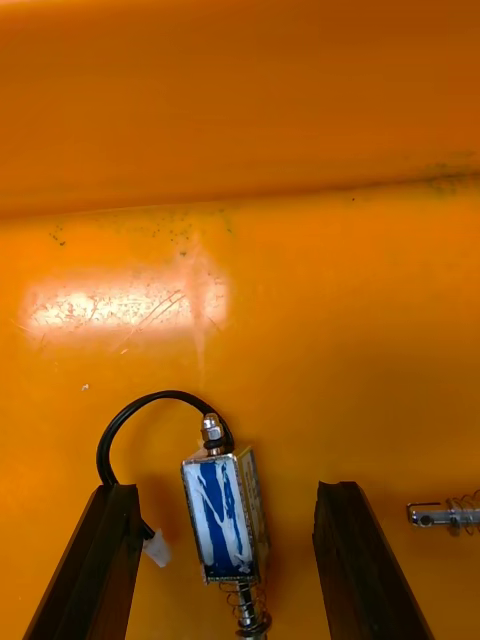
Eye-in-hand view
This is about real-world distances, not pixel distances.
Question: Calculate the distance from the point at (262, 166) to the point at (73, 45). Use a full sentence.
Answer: Between the point at (262, 166) and the point at (73, 45), the distance is 2.0 in.

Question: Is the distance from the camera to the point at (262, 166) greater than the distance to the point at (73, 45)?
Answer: Yes.

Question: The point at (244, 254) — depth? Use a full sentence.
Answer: The z-distance from the camera to the point at (244, 254) is 4.6 in.

